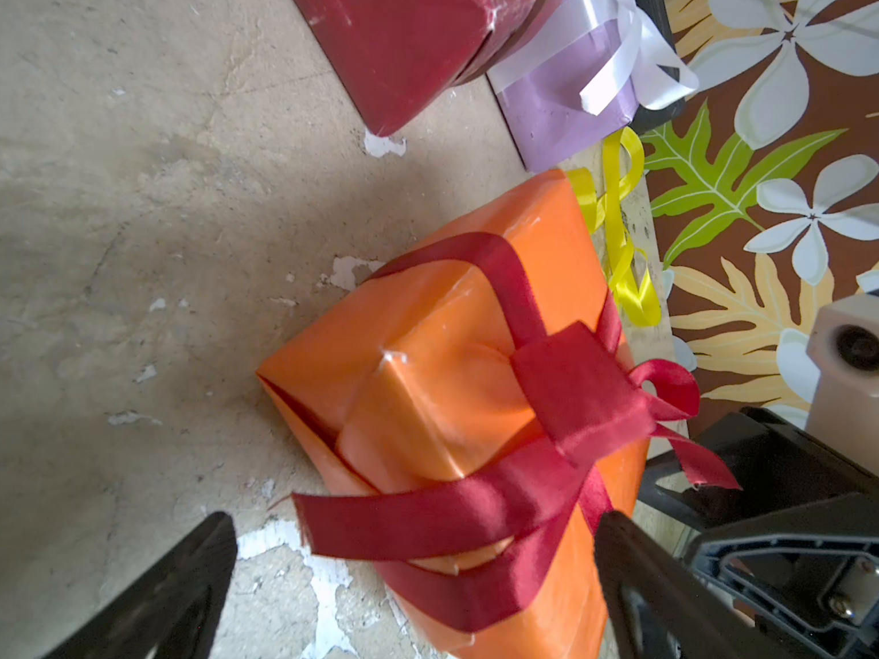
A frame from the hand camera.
distance gripper fingertips→the tied white bow at (602, 3)? Use a full sentence.
Answer:
The Euclidean distance from the gripper fingertips to the tied white bow at (602, 3) is 296 mm.
Before grasping the red ribbon at (518, 498), what lateral and vertical alignment move is needed? Use a full sentence.
Answer:
Relative to where the gripper currently aims, the red ribbon at (518, 498) lies 25 mm right and 4 mm up.
Distance from the jaw tips to the red ribbon at (518, 498) along the approach axis? Use a full sentence.
Answer:
The along-axis distance from the fingertips to the red ribbon at (518, 498) works out to 7 mm.
Does the end effector have to travel left to line up with the yellow ribbon at (636, 297)? Reply YES or NO.
Answer:
NO
